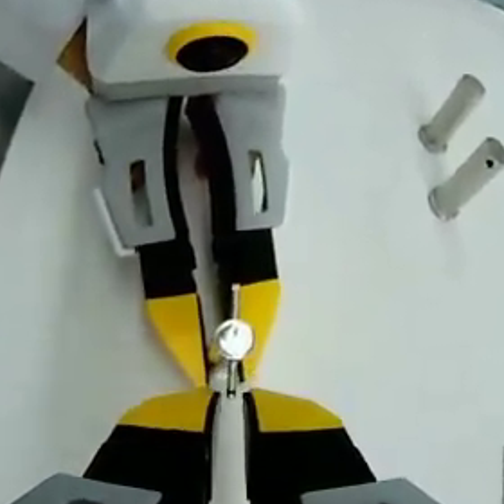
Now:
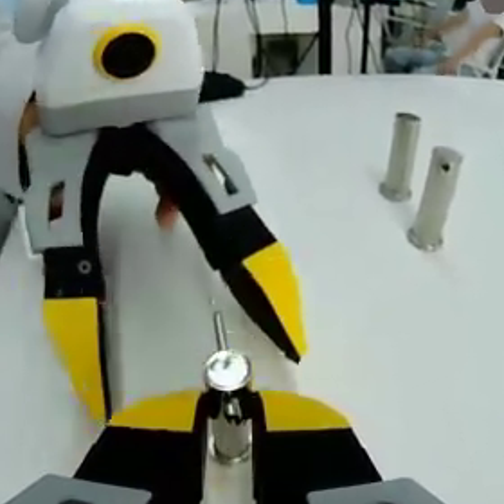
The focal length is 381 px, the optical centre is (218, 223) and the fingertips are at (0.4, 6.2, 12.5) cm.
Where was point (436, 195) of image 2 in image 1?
[470, 176]
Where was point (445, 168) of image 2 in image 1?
[489, 163]
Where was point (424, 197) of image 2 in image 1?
[458, 172]
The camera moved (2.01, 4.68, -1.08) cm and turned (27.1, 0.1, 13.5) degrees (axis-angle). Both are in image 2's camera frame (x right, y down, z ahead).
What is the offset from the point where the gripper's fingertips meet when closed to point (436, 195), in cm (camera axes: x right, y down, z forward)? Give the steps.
Match in image 1: (470, 176)
Lens distortion: too large to triangulate
Depth: about 20.2 cm
Right of the camera: about 13.1 cm
Down from the camera: about -1.7 cm
Offset = (right, down, depth) - fingertips = (13.1, -1.7, 20.2) - (0.4, 6.2, 12.5) = (12.7, -7.9, 7.7) cm
Is that point where the fingertips would close? no
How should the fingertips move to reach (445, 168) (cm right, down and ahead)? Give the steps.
Match in image 1: (489, 163)
Lens distortion: too large to triangulate
Depth: about 19.2 cm
Right of the camera: about 13.2 cm
Down from the camera: about -3.2 cm
Offset = (right, down, depth) - fingertips = (13.2, -3.2, 19.2) - (0.4, 6.2, 12.5) = (12.8, -9.4, 6.7) cm
Is that point where the fingertips would close? no
